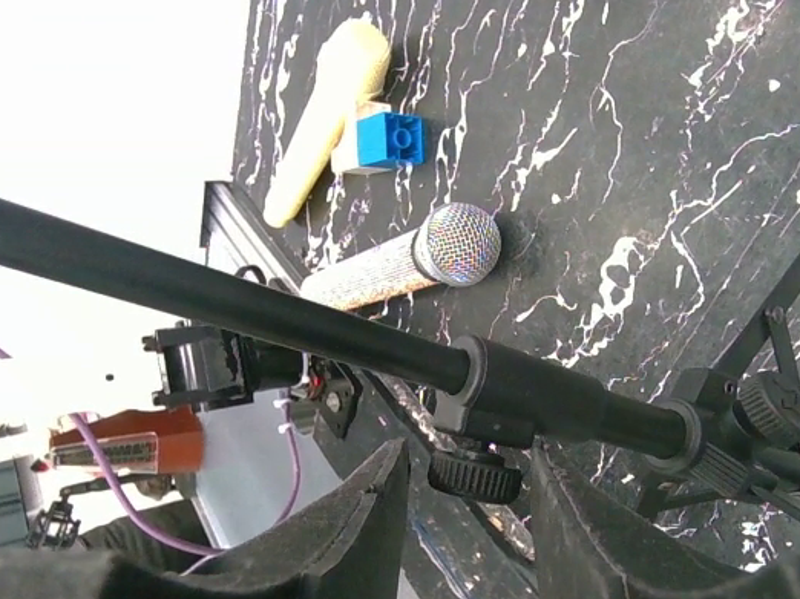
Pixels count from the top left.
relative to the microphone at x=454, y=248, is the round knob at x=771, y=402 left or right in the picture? right
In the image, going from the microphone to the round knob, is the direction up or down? down
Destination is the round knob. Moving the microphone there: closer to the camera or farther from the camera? closer
